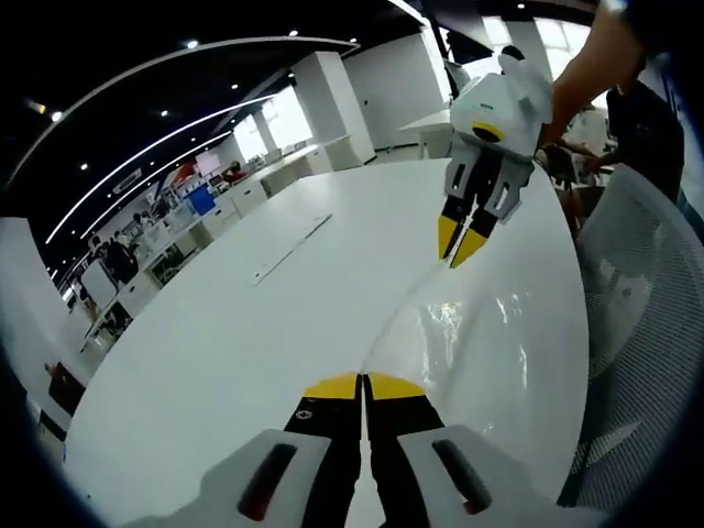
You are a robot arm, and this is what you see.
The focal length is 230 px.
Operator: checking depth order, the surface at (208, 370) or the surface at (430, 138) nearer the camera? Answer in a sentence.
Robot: Looking at the surface at (208, 370) and the surface at (430, 138), what sits nearer the lens is the surface at (208, 370).
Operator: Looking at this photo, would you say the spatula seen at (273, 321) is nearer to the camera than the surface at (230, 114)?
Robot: There isn't a spatula in this view.
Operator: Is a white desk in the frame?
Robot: Yes.
